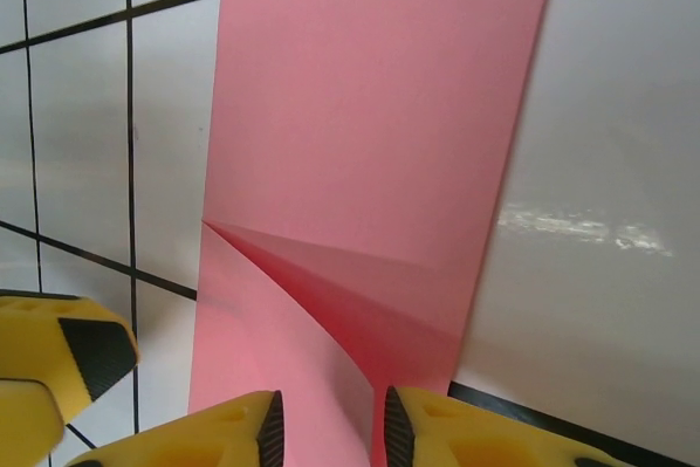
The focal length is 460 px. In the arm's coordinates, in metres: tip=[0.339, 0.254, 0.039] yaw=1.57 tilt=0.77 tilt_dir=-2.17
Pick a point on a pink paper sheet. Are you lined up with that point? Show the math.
Pink paper sheet: pixel (370, 73)
Spot straight below the gripper: (402, 376)
Gap right in the picture ≈ -0.006 m
Gap up in the picture ≈ 0.074 m
Picture right, in the arm's axes = (cos(yaw), sin(yaw)) = (cos(1.57), sin(1.57)) = (0.001, 1.000)
Picture up, in the arm's axes = (-sin(yaw), cos(yaw)) = (-1.000, 0.001)
Move = gap right * picture right + gap up * picture up = -0.006 * (0.001, 1.000) + 0.074 * (-1.000, 0.001) = (-0.074, -0.006) m
Target = tip + move = (0.339, 0.254) + (-0.074, -0.006) = (0.265, 0.248) m
Length of the move = sqrt((-0.074)^2 + (-0.006)^2) = 0.074 m
Lined up (within 0.02 m)? 0.074 >= 0.02, so no
